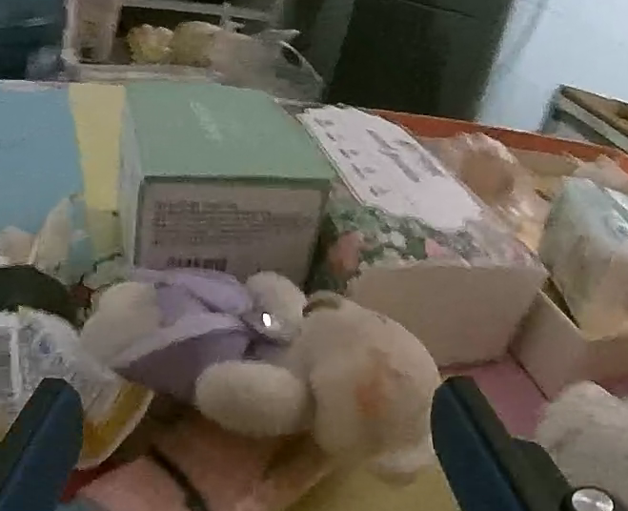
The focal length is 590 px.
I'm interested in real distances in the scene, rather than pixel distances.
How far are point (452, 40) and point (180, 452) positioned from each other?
2.223m

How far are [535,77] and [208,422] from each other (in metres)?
2.248

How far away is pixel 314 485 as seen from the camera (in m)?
0.174

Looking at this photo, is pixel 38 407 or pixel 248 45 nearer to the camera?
pixel 38 407

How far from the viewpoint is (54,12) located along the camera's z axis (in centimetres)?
84.3

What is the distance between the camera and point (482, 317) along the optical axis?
8.64 inches

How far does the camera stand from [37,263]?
18.1 centimetres

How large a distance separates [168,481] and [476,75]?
237.7cm

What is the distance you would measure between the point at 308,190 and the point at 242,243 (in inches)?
1.13

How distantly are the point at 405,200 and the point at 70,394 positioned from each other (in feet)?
0.484

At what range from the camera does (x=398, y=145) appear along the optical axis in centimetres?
26.4

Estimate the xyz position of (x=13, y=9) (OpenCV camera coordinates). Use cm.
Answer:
(-46.7, -38.7, 77.3)

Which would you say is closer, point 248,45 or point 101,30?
point 248,45

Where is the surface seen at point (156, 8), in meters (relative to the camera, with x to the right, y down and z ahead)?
(-0.528, -0.846, 1.823)

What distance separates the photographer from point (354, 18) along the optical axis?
189.3 centimetres

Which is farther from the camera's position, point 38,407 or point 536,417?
point 536,417

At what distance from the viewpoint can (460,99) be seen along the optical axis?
7.571 ft

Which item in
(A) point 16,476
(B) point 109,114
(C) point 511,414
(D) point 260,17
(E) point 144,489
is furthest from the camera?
(D) point 260,17

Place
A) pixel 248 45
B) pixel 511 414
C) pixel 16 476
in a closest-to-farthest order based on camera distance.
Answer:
pixel 16 476 < pixel 511 414 < pixel 248 45

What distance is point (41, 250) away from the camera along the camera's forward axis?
0.186m

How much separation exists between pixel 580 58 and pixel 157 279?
211.6 centimetres

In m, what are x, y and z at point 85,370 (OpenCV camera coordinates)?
(-0.061, 0.031, 0.147)

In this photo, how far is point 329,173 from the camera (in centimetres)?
20.0
